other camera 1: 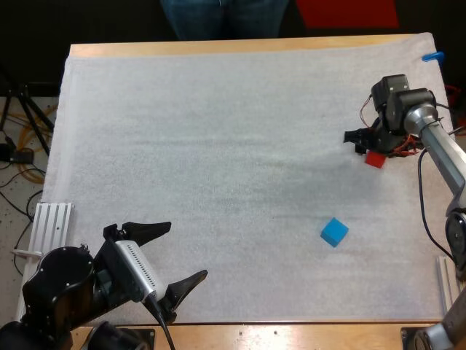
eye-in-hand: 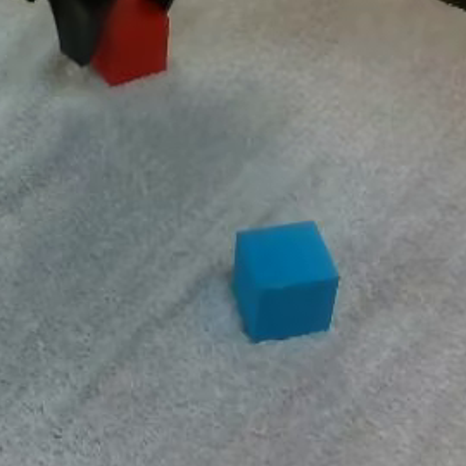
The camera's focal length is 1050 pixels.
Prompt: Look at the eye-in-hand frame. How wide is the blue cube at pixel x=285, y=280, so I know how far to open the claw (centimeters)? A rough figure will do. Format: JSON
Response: {"value_cm": 5}

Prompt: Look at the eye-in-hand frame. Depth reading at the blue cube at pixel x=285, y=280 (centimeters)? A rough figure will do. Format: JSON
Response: {"value_cm": 49}

